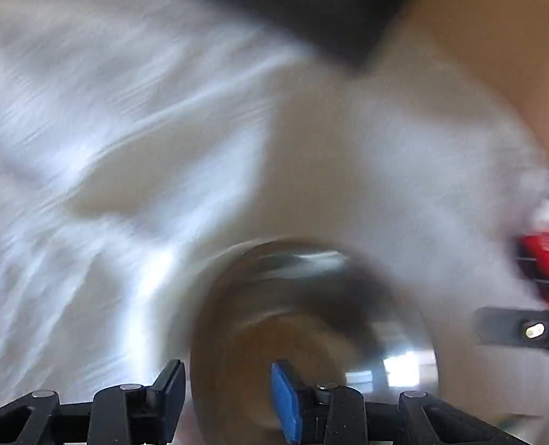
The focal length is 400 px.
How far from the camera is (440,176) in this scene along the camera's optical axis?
41.9 cm

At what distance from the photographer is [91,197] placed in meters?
0.252

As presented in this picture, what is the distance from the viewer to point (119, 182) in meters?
0.263

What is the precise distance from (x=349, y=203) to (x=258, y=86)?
0.135 m

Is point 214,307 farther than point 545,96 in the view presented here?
No

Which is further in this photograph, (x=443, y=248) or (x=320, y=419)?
(x=443, y=248)

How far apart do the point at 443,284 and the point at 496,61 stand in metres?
0.291

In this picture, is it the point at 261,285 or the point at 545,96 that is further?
the point at 545,96

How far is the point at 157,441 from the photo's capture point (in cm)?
9.1

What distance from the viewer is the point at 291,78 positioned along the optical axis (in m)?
0.346

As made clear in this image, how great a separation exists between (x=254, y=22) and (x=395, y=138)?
7.36 inches

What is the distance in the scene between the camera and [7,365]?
0.193m

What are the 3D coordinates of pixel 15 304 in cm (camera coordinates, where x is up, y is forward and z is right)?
(-4.9, 21.4, -16.5)

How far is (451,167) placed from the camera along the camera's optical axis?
42.2 cm

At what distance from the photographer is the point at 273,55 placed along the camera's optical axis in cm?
35.5

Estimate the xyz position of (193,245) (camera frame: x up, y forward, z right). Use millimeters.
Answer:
(-15, 265, -54)

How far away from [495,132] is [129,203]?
1.434 feet

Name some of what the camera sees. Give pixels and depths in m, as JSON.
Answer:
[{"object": "steel bowl", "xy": [310, 347], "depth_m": 0.248}, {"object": "white bedspread", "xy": [22, 144], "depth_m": 0.270}]
